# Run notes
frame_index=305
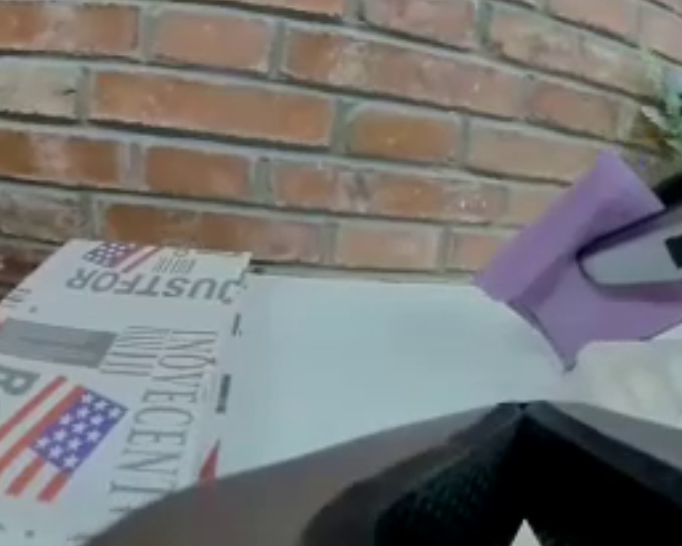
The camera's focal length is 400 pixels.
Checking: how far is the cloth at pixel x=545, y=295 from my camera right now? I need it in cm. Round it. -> About 23 centimetres.
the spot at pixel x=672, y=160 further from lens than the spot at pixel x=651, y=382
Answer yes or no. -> Yes.
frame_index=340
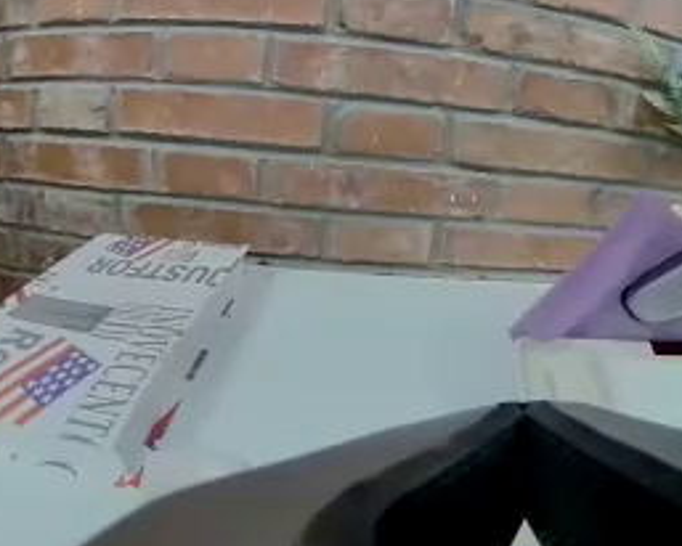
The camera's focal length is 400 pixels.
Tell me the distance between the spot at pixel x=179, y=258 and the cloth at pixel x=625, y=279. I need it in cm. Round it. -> About 38 centimetres.
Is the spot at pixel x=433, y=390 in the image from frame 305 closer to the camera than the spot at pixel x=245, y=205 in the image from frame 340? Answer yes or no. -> Yes.
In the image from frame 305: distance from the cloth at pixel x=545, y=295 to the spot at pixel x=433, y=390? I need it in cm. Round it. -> About 11 centimetres.
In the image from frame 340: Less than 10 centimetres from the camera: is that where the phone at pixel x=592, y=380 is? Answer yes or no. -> No.
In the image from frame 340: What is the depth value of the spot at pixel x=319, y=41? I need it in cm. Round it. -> About 37 centimetres.
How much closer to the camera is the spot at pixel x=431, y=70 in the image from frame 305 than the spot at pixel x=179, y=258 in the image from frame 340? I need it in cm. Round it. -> 6 centimetres.
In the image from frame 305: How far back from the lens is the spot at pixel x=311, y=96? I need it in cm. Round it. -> About 36 centimetres.
